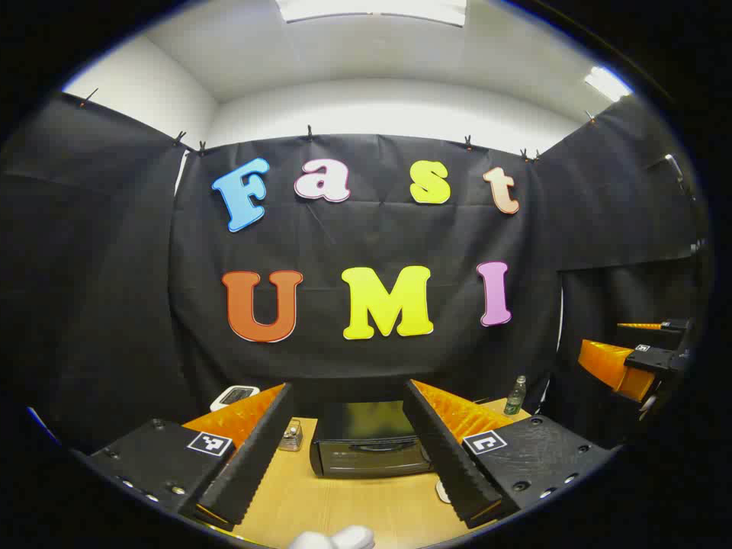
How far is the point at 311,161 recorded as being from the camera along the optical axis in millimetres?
898

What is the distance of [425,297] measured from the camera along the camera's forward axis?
862mm

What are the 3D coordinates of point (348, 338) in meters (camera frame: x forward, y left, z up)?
(0.811, 0.060, -0.252)

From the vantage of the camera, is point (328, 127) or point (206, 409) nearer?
point (206, 409)

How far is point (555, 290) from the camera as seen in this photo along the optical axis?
2.931ft

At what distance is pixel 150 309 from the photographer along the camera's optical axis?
58.9cm

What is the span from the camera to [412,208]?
0.911m

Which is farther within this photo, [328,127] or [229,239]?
[328,127]

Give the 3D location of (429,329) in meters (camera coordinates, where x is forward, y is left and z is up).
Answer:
(0.849, -0.235, -0.225)

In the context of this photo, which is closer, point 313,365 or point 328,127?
point 313,365

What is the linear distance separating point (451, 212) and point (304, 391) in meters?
0.968

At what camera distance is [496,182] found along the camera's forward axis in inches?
37.50

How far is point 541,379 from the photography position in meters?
0.854

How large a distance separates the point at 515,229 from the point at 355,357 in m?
0.904

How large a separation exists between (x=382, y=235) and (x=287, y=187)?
17.01 inches

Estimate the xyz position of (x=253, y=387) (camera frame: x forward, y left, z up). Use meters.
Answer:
(0.645, 0.358, -0.416)

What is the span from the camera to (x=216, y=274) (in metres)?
0.786

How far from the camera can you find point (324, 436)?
1.303 ft

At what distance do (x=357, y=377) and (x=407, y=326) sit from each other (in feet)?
0.886

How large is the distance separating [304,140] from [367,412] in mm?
1170

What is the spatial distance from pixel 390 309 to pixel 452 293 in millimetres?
251
